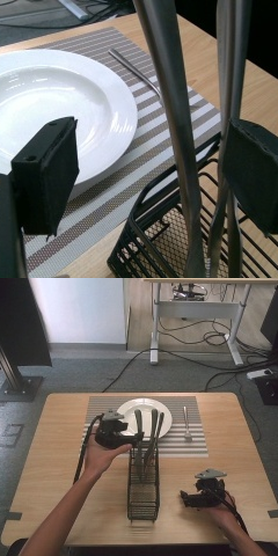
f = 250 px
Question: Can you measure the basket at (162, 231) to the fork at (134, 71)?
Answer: ~249mm.

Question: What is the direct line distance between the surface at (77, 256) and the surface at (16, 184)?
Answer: ~172mm.

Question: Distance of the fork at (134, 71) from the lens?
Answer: ~394mm.

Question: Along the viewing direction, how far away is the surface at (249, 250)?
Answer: ~261mm.

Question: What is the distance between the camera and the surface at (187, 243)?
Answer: ~245mm.

